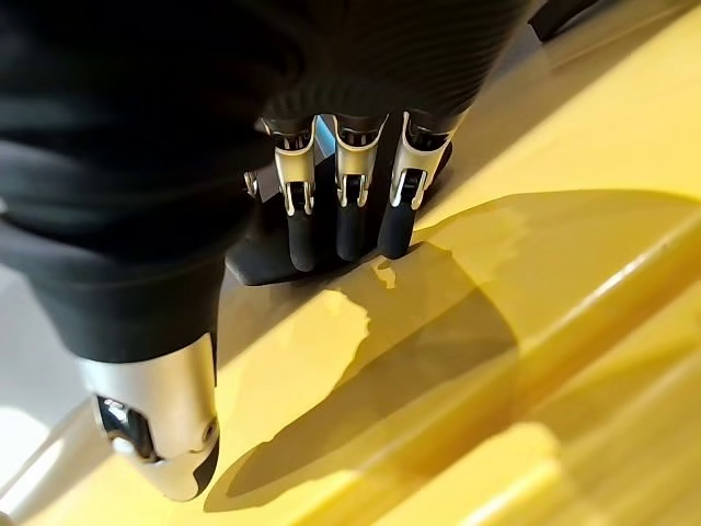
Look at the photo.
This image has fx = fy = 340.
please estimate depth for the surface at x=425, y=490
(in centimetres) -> around 8.1 centimeters
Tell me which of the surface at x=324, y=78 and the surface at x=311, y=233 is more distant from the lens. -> the surface at x=311, y=233
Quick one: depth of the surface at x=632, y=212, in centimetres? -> around 9.5 centimeters
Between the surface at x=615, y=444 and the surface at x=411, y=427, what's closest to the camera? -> the surface at x=615, y=444
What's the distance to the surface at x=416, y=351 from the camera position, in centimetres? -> around 10.6 centimeters
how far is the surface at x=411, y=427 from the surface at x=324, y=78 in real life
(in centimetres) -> around 8.3 centimeters
